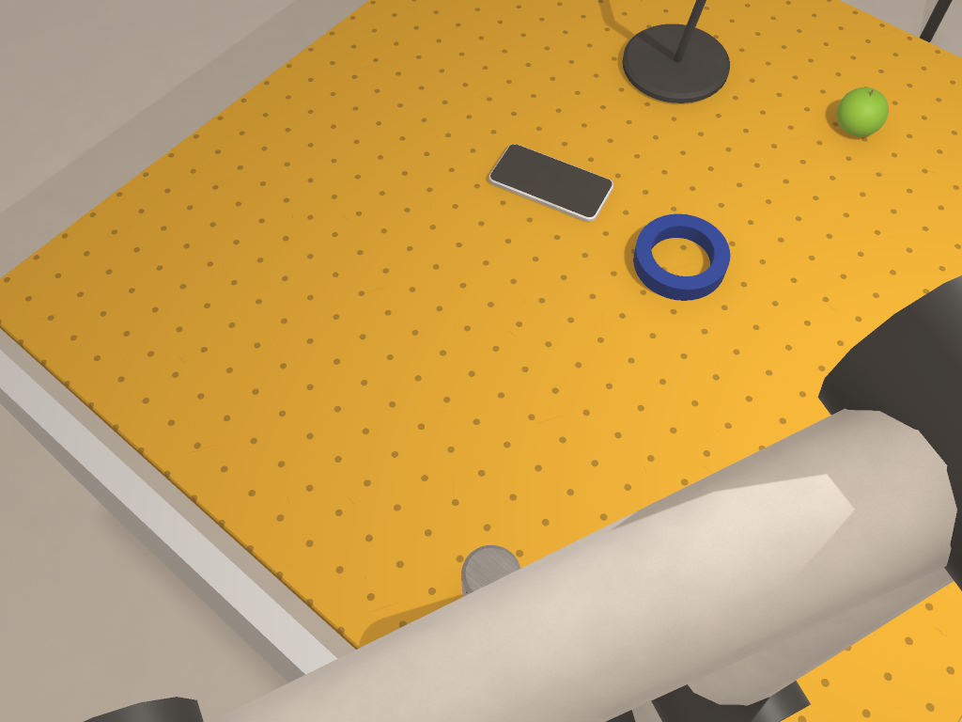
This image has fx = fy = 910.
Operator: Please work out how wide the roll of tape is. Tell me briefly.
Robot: Just about 11.0 cm.
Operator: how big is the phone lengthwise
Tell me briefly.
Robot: Around 15.2 cm long.
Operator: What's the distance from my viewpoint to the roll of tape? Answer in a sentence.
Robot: The roll of tape sits about 108.3 cm away.
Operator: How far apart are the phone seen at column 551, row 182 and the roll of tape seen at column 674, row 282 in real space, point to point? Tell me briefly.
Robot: About 21.8 cm.
